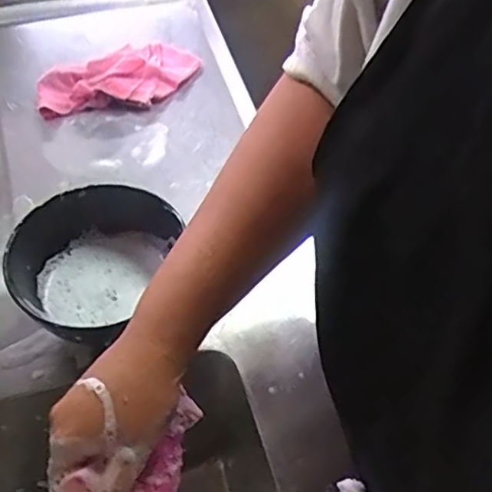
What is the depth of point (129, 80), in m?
0.652
